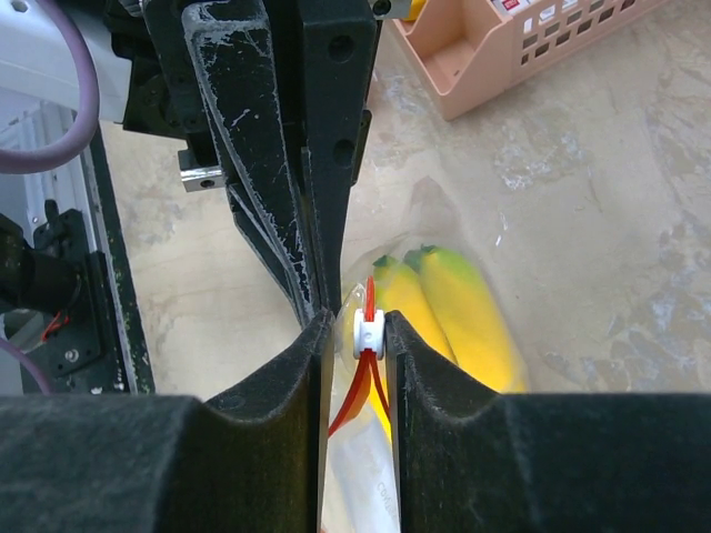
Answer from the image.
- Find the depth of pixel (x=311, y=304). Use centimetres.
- 16.2 cm
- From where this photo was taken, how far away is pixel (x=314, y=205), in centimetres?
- 15.0 cm
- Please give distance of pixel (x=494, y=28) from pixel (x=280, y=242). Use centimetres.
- 30.1 cm
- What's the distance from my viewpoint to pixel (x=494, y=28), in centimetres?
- 34.6 cm
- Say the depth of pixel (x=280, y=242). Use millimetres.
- 151 mm
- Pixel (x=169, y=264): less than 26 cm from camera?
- No
